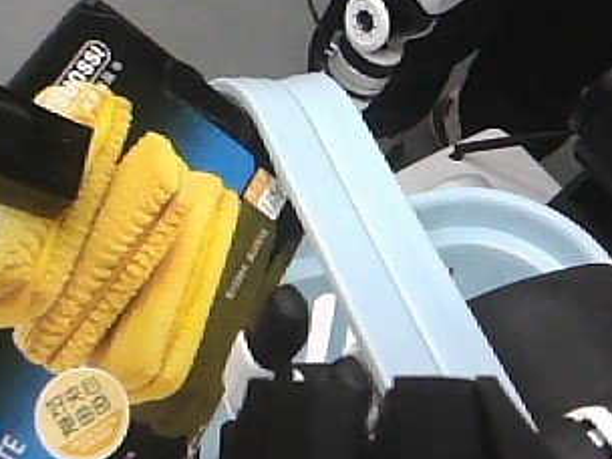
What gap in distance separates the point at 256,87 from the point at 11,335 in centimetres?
9.1

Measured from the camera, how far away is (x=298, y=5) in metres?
1.740

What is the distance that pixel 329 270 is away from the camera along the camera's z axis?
23.3 centimetres

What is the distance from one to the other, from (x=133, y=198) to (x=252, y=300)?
0.175 feet

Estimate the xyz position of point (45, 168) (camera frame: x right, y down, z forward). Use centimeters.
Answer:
(-6.0, -1.5, 23.5)

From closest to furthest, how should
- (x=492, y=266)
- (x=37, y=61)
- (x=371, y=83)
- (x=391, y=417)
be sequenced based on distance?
(x=391, y=417), (x=37, y=61), (x=492, y=266), (x=371, y=83)

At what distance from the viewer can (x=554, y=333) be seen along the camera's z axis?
237 millimetres

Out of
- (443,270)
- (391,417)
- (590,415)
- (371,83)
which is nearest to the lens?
(391,417)

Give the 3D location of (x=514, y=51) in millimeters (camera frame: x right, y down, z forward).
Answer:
(242, -208, 1133)

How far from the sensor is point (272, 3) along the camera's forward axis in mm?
1720

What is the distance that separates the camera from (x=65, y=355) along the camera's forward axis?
25.7 cm

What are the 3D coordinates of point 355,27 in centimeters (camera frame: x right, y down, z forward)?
(4.4, -18.1, 87.7)

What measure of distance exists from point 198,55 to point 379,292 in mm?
1403

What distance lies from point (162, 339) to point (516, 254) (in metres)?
0.253

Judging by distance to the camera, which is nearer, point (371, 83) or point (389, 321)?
point (389, 321)

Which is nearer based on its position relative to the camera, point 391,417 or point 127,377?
point 391,417

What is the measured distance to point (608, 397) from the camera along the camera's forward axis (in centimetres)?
21.7

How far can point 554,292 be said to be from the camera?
0.820 feet

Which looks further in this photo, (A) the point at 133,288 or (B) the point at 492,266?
(B) the point at 492,266

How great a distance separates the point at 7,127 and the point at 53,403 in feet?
0.247

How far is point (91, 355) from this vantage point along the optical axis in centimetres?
26.1

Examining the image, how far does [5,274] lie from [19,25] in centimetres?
133.4

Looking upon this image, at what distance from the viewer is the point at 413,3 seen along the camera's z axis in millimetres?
844
